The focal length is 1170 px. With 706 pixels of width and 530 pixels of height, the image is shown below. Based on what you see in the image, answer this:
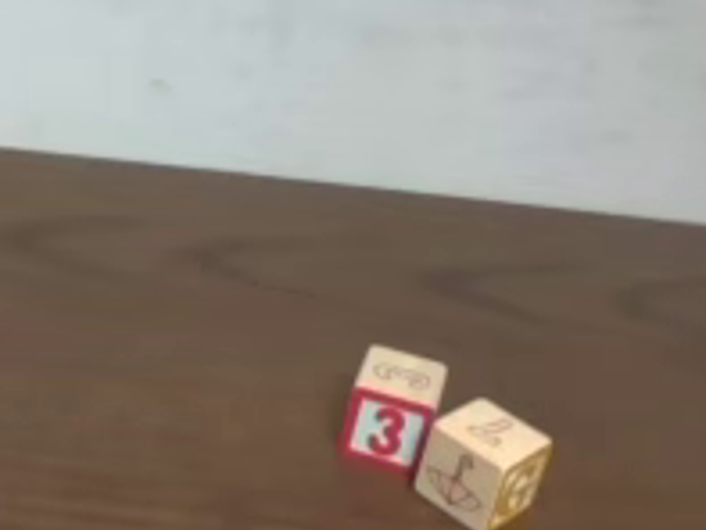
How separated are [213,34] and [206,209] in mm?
86

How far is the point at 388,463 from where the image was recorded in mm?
413

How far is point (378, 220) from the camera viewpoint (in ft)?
1.956

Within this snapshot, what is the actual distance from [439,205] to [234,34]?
14.0 cm

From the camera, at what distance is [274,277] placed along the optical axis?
522mm

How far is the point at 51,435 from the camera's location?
1.285 feet

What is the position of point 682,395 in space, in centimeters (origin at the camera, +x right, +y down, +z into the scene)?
(13.5, 5.5, 49.9)

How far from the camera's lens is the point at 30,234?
51.6 cm

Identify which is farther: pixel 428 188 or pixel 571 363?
pixel 428 188

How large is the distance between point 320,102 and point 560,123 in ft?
0.413

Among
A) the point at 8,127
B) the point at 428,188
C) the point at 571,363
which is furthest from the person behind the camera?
the point at 428,188

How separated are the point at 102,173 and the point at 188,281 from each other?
0.109 meters

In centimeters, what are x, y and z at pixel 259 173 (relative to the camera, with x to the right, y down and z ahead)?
(-5.1, -4.7, 61.7)

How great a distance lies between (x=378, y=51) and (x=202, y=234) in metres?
0.131

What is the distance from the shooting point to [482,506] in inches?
15.20

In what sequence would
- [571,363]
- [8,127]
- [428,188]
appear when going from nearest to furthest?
[571,363] < [8,127] < [428,188]

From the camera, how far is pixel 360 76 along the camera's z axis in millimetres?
599

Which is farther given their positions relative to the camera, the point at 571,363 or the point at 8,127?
the point at 8,127

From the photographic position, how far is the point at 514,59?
1.992 ft

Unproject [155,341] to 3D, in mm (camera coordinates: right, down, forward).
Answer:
(-79, 31, 457)

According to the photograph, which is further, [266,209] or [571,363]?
[266,209]

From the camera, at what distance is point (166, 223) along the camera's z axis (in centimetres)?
54.9

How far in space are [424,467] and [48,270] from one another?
0.192 meters
